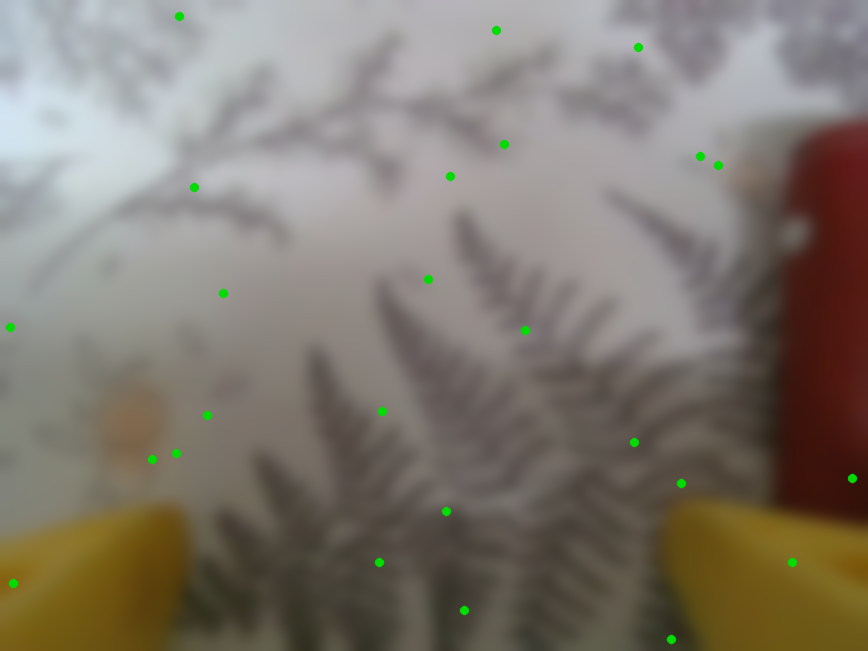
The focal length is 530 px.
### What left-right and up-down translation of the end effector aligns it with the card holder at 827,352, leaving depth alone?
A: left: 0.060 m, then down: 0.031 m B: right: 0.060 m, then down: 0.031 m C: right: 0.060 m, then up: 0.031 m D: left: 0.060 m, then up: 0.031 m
C

